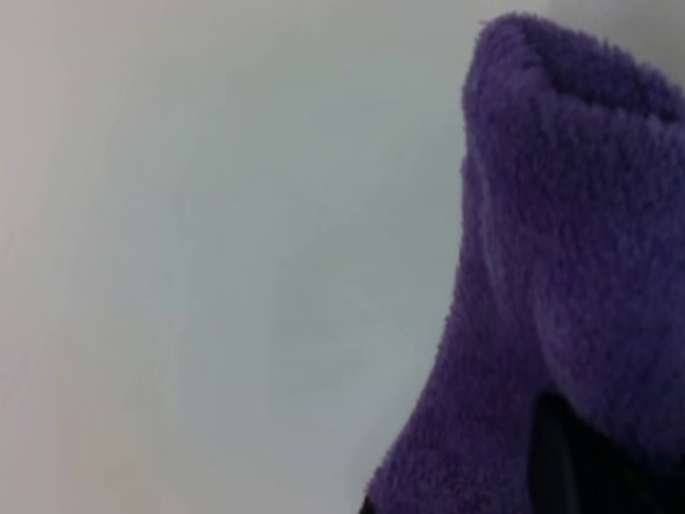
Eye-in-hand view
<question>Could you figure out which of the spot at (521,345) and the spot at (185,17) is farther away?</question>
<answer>The spot at (185,17)</answer>
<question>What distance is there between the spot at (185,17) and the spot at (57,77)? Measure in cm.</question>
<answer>Roughly 5.7 cm</answer>
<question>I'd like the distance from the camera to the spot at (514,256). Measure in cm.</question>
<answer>Roughly 11.1 cm</answer>
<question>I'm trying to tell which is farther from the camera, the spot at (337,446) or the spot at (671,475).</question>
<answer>The spot at (337,446)</answer>
